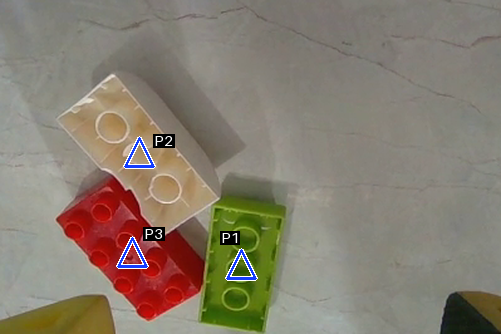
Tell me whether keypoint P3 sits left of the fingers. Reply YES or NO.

YES

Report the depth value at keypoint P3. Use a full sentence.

The distance between the lens and keypoint P3 is 8.4 in.

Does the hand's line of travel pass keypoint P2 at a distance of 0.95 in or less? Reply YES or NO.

NO

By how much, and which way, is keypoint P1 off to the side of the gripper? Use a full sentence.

Measured left/right from the fingertips, keypoint P1 sits 0.6 in to the left.

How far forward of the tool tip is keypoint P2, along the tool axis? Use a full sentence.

Along the tool axis, keypoint P2 sits beyond the tool tip by 4.1 in.

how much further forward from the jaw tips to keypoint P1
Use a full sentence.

The axial distance from the jaws to keypoint P1 is 4.3 in.

